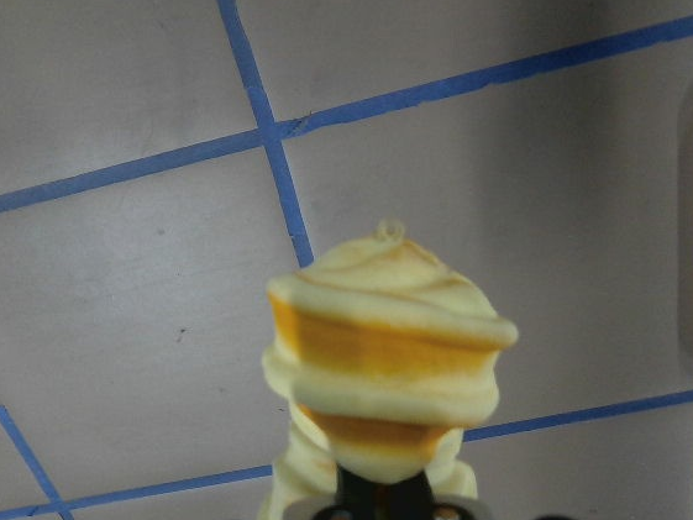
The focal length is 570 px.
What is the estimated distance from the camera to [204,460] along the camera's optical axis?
0.422 m

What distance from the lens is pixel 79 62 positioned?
305mm

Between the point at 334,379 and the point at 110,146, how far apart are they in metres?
0.259

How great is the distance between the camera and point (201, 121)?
1.042ft

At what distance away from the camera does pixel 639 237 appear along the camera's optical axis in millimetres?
344

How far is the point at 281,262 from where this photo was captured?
353 mm

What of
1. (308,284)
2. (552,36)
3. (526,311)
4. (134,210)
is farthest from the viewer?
(526,311)

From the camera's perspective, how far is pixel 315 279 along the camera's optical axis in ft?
0.407

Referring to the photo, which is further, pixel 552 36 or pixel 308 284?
pixel 552 36

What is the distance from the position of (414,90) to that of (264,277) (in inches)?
5.61

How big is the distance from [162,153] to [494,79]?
187 millimetres

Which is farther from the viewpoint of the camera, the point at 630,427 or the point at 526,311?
the point at 630,427

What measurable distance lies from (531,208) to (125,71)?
0.785 ft

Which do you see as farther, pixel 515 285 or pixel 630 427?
pixel 630 427

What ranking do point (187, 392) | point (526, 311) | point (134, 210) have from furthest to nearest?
point (187, 392) → point (526, 311) → point (134, 210)

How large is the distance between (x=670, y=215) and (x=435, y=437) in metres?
0.279

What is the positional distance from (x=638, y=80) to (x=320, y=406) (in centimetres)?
27.5

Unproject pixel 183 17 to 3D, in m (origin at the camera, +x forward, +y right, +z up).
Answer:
(0.295, -0.084, 0.125)

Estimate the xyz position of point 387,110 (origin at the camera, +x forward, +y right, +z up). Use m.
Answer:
(0.315, 0.022, 0.081)

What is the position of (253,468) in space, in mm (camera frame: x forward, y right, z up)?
(425, -69, -155)

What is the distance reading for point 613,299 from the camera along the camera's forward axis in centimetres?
36.1

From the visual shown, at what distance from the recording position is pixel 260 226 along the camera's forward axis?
1.127ft

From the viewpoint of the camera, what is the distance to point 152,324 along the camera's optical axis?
0.373 metres
